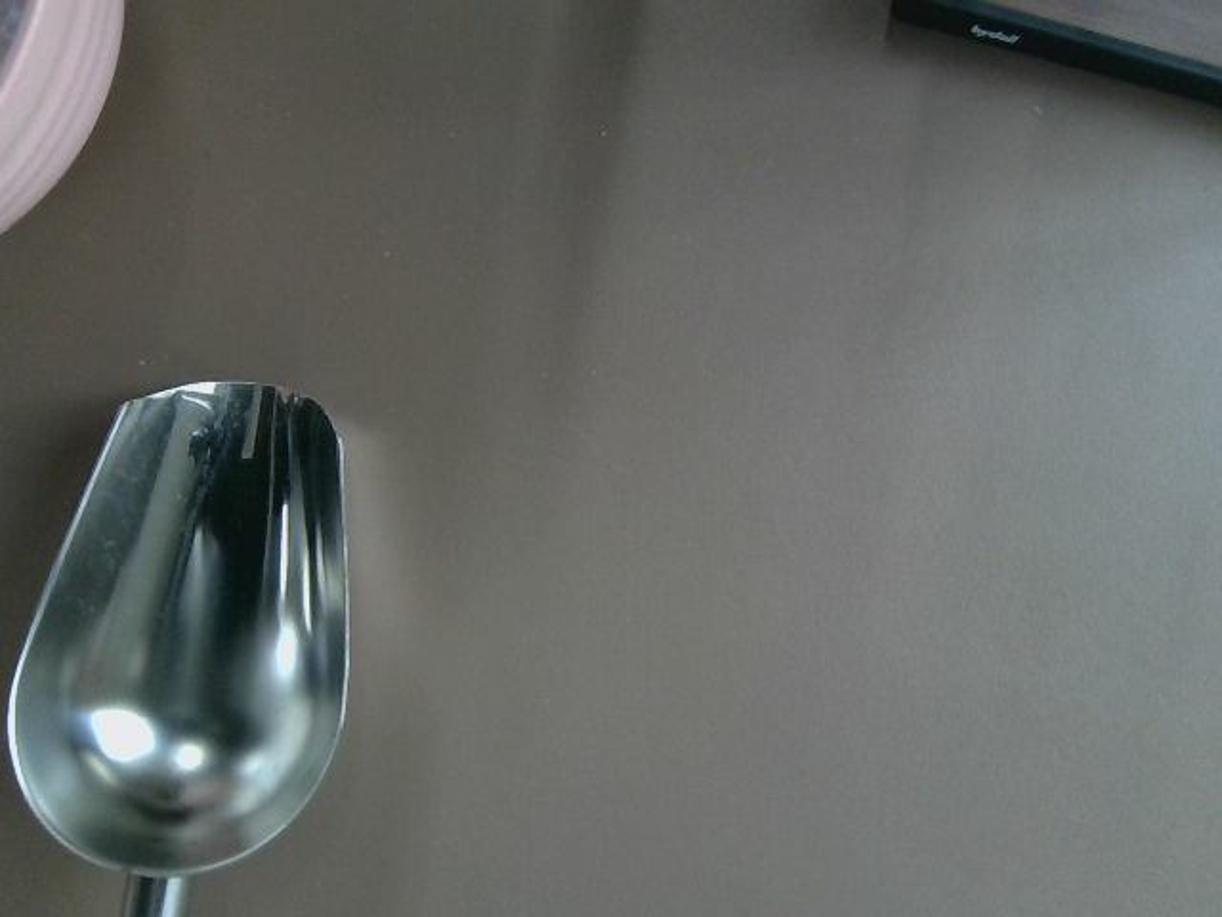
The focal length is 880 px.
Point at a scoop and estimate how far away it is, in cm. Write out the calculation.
Position in the image: (180, 650)
Edges: (114, 868), (293, 394)
Span in the image = √((293 - 114)² + (868 - 394)²) = 507 px
True span ≈ 14.7 cm
Depth = focal length · true span / span in the image = 880 · 14.7 / 507 = 25.5 cm
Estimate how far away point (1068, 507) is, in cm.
30.8
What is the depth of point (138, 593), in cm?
26.8
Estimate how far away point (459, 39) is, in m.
0.29
